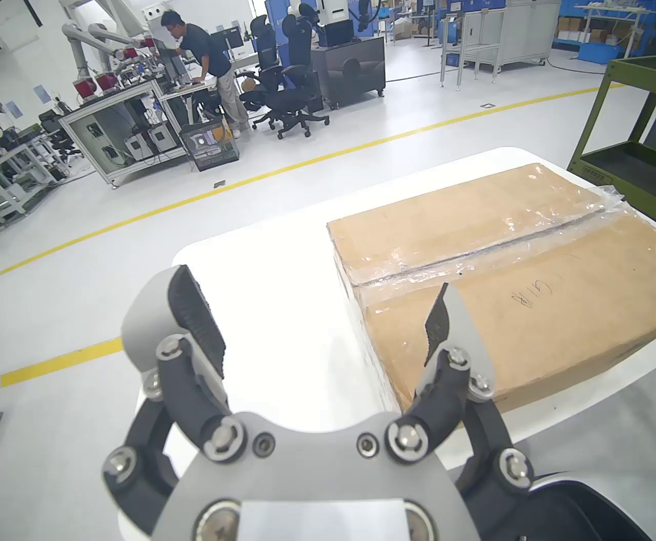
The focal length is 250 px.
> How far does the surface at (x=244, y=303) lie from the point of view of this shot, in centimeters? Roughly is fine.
Approx. 44 cm
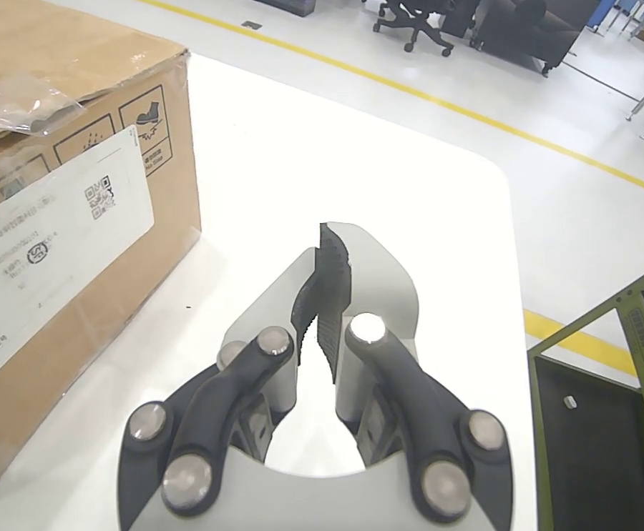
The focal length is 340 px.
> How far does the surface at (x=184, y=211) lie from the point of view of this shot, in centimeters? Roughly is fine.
Approx. 28 cm
